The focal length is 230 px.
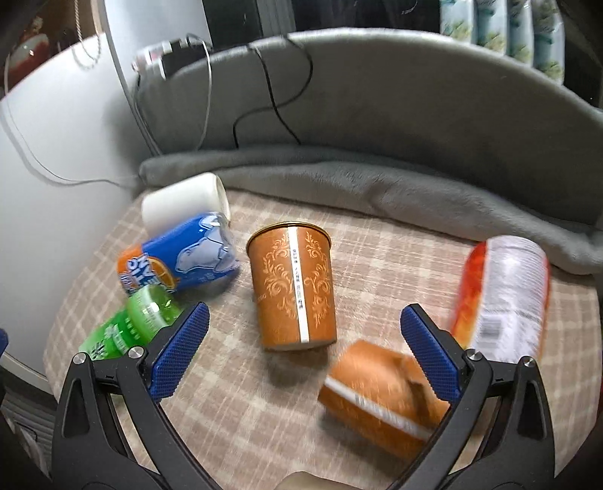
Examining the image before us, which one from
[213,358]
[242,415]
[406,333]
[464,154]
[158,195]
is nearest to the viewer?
[406,333]

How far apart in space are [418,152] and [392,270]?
0.14 metres

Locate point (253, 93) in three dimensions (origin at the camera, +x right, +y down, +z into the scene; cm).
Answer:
(-6.3, -18.4, 24.9)

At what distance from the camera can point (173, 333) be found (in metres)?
0.08

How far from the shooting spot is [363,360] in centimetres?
11.3

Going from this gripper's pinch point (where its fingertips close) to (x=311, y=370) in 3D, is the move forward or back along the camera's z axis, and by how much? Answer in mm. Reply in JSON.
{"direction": "forward", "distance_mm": 29}

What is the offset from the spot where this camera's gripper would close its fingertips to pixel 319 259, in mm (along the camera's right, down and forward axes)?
(11, -22, 32)

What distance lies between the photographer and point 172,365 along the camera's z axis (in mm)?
67

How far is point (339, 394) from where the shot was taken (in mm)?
104

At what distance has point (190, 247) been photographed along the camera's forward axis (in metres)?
0.18

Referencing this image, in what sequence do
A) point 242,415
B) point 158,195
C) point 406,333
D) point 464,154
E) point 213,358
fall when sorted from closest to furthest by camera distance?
1. point 406,333
2. point 242,415
3. point 213,358
4. point 464,154
5. point 158,195

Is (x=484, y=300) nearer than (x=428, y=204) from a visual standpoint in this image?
Yes

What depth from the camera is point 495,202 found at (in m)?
0.18

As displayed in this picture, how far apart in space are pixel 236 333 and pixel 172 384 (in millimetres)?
128

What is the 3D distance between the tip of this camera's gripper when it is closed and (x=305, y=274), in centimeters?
2.4

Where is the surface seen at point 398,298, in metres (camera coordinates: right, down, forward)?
(0.084, 0.052, 0.187)

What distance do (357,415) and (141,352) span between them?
4.20 inches

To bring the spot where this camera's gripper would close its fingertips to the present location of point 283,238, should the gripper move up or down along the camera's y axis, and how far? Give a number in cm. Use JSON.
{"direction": "up", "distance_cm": 3.6}

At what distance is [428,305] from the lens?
17.6cm

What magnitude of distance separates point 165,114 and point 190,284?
33.1 centimetres

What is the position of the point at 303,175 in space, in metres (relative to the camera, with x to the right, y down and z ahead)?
(0.001, -0.072, 0.260)

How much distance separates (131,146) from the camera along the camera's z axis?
1.270 ft

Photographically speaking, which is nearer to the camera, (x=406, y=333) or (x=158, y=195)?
(x=406, y=333)

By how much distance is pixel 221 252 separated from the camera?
0.634 ft

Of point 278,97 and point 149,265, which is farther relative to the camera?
point 278,97

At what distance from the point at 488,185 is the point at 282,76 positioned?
0.27m

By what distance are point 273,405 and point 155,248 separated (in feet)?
0.56
